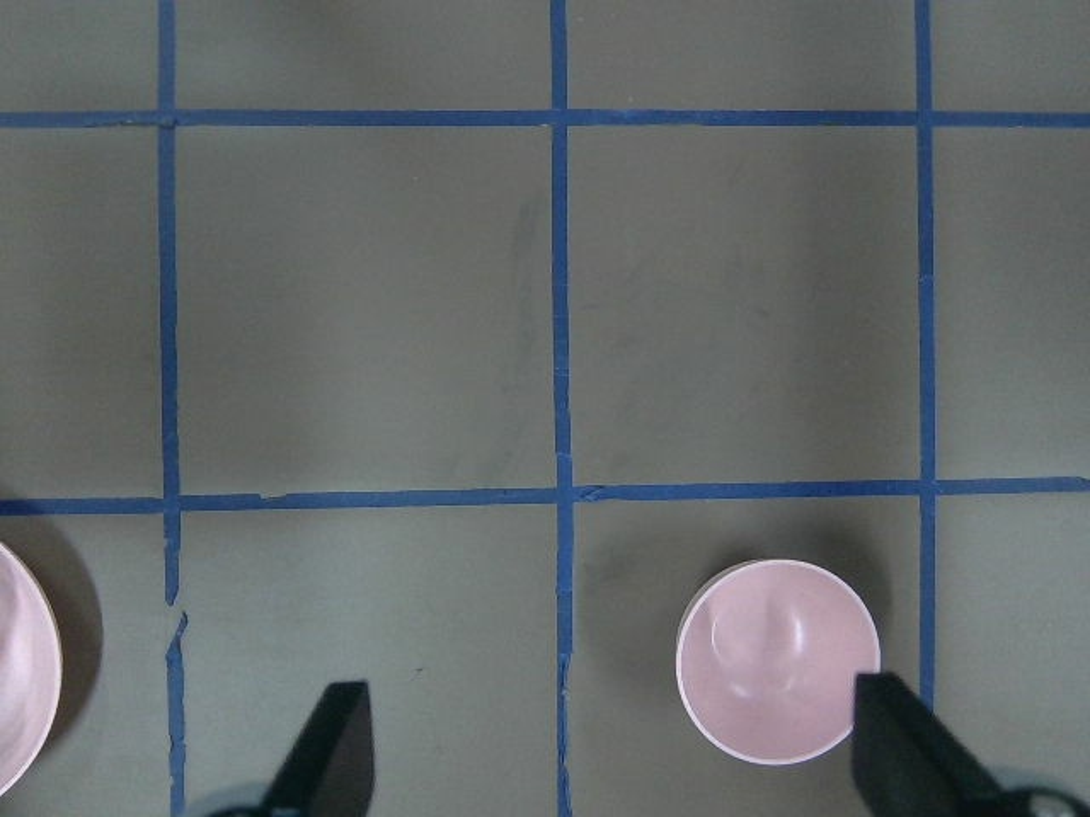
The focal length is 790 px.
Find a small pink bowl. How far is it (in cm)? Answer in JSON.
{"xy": [777, 637], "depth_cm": 50.4}
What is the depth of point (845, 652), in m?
0.477
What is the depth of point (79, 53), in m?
0.476
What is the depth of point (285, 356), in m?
0.488
